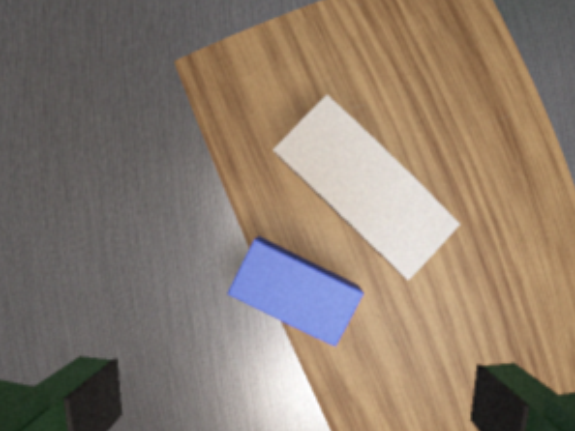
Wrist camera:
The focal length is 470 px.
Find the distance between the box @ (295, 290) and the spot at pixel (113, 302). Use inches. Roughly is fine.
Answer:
5in
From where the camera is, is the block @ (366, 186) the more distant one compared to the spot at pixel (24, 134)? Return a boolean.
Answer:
false
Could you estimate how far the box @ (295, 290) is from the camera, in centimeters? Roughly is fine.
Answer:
24cm
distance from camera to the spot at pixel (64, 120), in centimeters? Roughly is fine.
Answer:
27cm
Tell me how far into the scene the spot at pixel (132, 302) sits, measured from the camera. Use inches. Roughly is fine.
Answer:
11in
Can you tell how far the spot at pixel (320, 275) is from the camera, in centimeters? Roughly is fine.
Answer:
23cm
